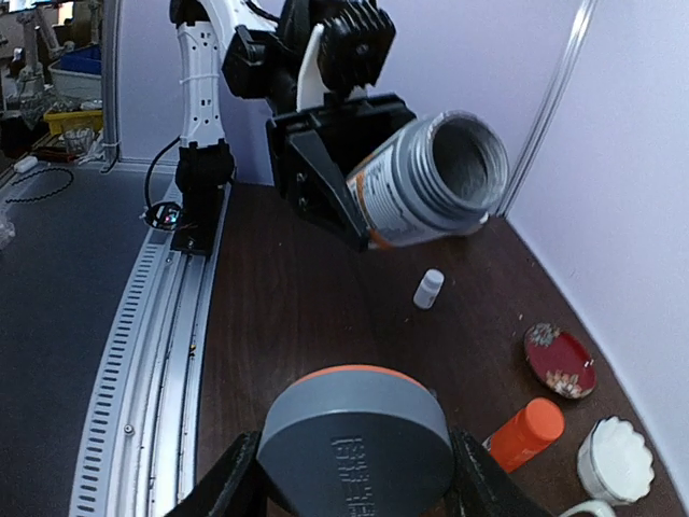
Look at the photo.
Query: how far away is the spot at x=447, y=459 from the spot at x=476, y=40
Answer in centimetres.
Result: about 84.0 cm
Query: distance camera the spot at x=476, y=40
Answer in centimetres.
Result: about 67.9 cm
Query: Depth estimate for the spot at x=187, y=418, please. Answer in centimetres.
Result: about 34.3 cm
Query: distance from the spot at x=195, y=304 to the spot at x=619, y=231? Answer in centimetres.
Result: about 78.4 cm
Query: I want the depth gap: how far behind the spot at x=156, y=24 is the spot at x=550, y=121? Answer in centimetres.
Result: about 25.1 cm
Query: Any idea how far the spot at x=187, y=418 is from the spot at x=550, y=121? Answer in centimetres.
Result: about 98.3 cm
